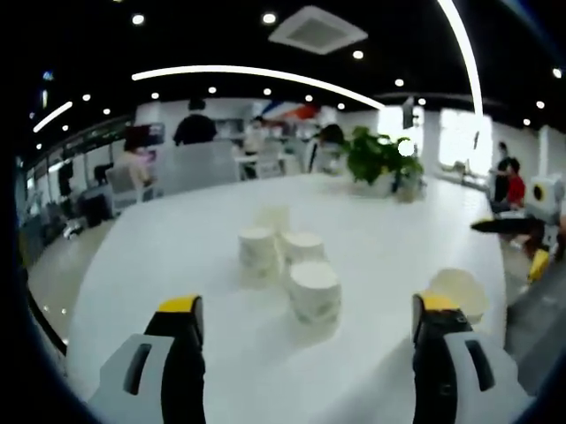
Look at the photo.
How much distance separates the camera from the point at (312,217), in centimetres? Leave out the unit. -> 54.2
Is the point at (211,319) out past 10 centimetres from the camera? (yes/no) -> Yes.
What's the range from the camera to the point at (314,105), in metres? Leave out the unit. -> 5.345
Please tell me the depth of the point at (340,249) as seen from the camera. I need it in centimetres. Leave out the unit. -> 37.8
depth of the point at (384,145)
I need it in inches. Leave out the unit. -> 26.1
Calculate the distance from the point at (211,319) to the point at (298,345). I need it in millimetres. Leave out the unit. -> 118
